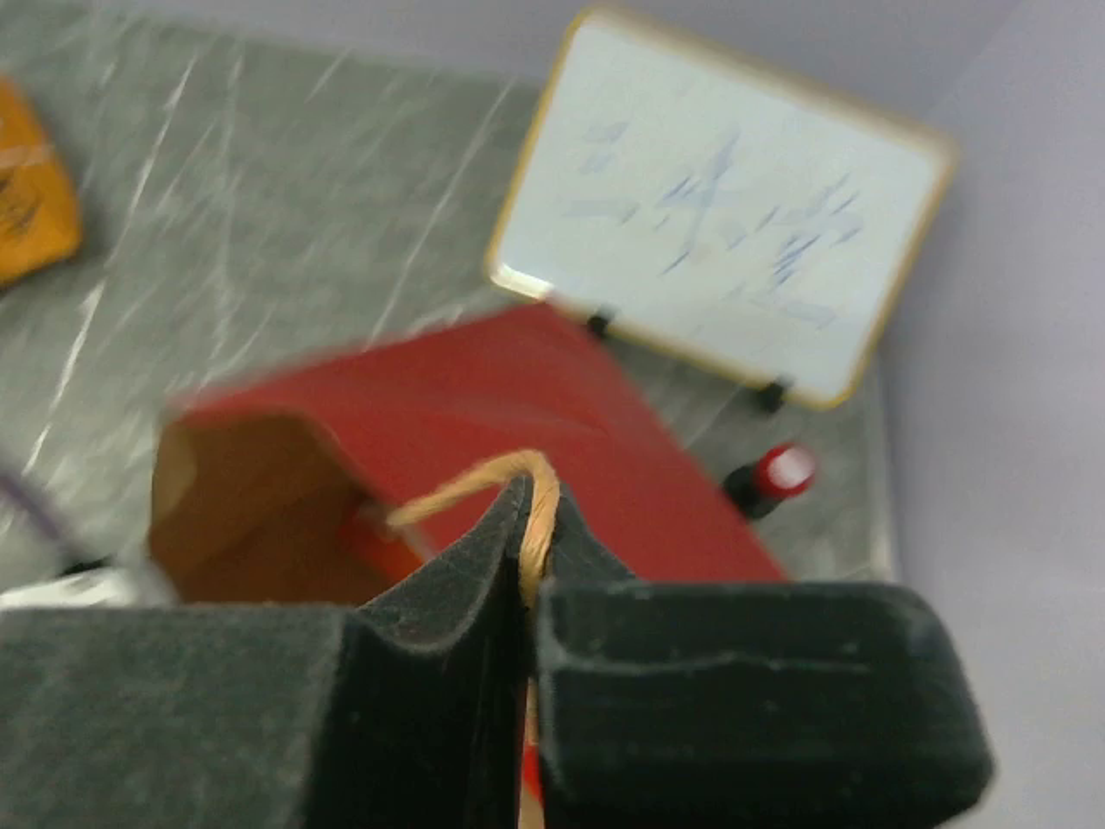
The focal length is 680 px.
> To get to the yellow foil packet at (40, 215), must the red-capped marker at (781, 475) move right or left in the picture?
left
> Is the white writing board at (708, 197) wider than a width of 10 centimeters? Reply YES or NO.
YES
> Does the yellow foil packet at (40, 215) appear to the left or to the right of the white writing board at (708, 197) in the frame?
left
